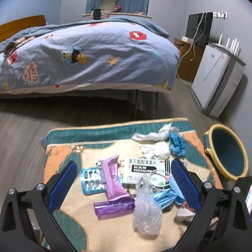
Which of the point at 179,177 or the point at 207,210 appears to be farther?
the point at 179,177

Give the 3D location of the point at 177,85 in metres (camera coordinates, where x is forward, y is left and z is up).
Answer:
(1.185, -0.570, 0.457)

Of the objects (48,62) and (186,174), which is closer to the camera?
(186,174)

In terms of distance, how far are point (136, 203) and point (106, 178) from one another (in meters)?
0.086

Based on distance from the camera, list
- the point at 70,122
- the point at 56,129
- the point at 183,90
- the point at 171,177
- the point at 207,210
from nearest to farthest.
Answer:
1. the point at 207,210
2. the point at 171,177
3. the point at 56,129
4. the point at 70,122
5. the point at 183,90

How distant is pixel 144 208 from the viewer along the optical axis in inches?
6.85

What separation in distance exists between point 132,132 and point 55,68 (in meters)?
0.517

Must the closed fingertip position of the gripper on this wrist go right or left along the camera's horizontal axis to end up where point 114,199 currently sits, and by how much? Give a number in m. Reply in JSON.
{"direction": "left", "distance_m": 0.022}

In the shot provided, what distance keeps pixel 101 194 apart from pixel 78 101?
0.724 metres

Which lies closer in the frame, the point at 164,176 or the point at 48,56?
the point at 164,176

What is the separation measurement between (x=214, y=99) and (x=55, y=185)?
1.073m

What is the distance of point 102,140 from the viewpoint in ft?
1.123

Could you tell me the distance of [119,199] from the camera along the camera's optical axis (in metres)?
0.220

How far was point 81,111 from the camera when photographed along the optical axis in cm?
74.2

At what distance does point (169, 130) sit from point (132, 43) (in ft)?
1.224

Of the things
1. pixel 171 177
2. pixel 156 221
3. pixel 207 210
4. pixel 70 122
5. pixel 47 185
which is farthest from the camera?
pixel 70 122

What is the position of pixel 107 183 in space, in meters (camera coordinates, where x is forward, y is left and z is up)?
(0.236, 0.040, -0.126)

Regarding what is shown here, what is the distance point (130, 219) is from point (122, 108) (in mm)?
676

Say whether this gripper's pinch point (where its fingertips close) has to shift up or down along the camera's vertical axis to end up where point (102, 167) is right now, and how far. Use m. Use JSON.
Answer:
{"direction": "down", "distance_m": 0.061}

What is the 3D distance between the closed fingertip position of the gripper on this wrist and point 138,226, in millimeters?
155

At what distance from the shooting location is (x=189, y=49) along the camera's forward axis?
3.297 ft

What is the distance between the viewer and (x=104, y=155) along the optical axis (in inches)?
12.39

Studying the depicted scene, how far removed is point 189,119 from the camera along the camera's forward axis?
81.2 cm

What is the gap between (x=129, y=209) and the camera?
0.689ft

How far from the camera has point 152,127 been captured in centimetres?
39.6

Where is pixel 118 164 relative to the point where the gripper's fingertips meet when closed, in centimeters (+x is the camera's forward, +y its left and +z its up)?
(17.2, 1.8, -6.5)

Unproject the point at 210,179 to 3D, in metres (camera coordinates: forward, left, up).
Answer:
(0.273, -0.262, -0.165)
